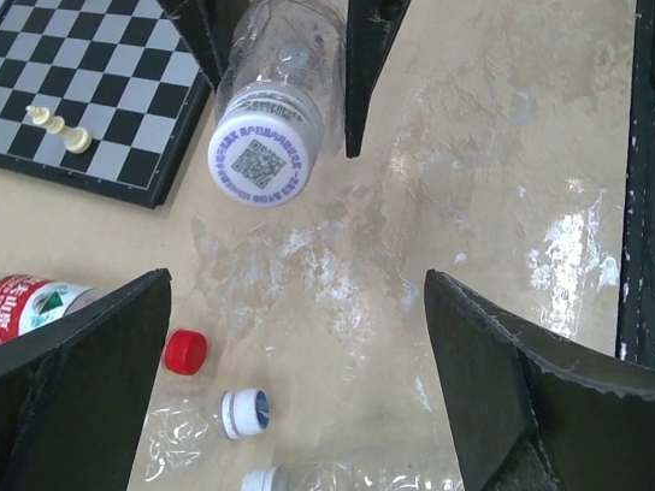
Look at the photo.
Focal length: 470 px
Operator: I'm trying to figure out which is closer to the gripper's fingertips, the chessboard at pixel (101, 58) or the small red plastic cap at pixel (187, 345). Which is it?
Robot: the small red plastic cap
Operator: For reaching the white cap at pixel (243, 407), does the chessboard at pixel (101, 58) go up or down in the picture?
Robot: down
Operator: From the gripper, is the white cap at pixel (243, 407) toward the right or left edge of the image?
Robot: left
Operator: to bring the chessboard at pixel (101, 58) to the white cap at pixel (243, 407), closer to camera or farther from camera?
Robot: closer
